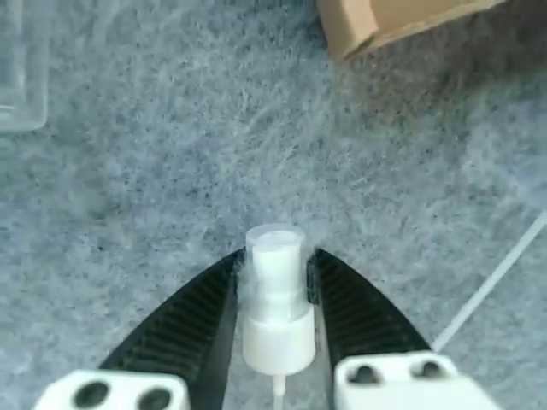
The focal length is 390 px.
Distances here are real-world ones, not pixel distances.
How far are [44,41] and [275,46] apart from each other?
76mm

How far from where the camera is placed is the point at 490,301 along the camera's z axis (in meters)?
0.149

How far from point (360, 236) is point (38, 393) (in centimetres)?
15.5

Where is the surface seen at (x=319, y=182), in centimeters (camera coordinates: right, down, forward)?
(1.6, -0.8, 13.8)

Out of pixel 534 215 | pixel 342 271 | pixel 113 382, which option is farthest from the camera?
pixel 534 215

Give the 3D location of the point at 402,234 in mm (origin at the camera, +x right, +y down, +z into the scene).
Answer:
(48, 11, 143)

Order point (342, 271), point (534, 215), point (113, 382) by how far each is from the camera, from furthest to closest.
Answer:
1. point (534, 215)
2. point (342, 271)
3. point (113, 382)

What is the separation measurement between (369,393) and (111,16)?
0.425 feet

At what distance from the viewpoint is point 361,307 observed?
99mm

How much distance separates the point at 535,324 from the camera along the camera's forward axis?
15.1 cm

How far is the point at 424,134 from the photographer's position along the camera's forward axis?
0.434 feet

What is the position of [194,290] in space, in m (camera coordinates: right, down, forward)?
(-0.022, 0.024, 0.109)

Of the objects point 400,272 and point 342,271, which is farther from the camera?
point 400,272

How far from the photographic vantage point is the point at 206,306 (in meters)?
0.102

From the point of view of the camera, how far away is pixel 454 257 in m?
0.144

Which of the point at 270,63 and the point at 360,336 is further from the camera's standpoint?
the point at 270,63

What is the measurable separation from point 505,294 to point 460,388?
9.4 cm

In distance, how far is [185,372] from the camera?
0.258ft

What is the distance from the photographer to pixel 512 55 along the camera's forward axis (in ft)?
0.407

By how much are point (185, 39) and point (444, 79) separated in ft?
0.281

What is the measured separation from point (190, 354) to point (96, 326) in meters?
0.094

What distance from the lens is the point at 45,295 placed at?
0.509ft

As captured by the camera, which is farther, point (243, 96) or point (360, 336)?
point (243, 96)
